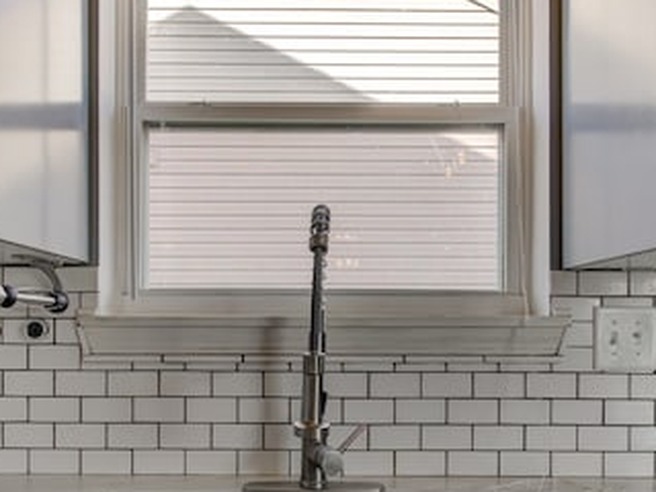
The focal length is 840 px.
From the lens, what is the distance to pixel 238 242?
5.33 feet

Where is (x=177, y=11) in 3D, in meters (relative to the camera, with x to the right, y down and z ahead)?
(-0.29, -0.45, 1.68)

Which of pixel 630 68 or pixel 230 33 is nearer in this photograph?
pixel 630 68

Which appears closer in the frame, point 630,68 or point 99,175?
point 630,68

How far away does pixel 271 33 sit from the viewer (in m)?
1.68

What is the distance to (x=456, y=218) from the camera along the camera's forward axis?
164cm

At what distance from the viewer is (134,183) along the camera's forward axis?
161cm

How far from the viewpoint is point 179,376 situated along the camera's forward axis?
1.52 metres

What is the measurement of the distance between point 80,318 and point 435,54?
2.76ft

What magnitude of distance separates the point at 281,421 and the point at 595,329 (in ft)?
1.94

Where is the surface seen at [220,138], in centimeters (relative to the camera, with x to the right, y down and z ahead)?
(-21, -21, 165)

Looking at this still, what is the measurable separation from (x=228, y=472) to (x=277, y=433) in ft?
0.37

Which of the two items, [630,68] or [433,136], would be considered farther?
[433,136]

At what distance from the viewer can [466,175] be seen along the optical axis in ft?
5.43

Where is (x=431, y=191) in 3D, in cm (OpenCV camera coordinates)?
(20, -10, 165)

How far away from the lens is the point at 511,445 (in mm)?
1514

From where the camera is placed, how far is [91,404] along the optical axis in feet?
4.95

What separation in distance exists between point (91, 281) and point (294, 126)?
0.49m

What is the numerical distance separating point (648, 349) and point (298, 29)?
89cm

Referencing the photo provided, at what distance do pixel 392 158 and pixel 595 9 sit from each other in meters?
0.45

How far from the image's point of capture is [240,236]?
1.63m
